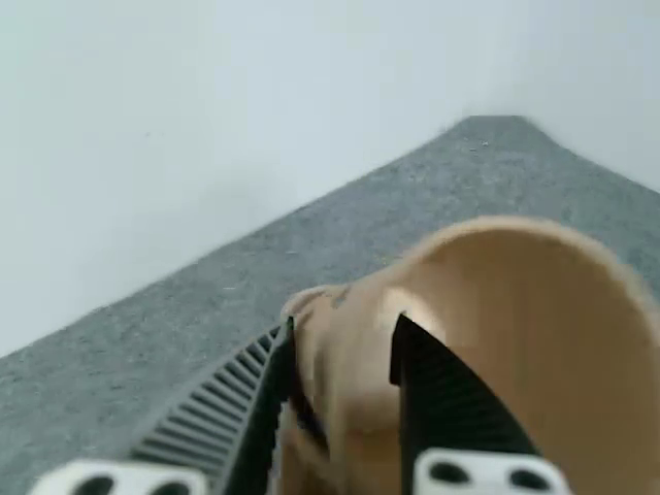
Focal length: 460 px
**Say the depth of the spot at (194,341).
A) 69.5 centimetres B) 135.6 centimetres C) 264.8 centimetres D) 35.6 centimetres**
D

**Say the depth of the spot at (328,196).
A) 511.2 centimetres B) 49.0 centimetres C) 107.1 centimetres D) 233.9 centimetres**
B

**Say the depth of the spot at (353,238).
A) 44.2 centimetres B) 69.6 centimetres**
A

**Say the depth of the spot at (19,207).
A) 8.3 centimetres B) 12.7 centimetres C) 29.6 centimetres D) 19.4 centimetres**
C

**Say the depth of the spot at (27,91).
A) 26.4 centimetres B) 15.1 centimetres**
A

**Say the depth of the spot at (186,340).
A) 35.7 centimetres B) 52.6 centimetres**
A

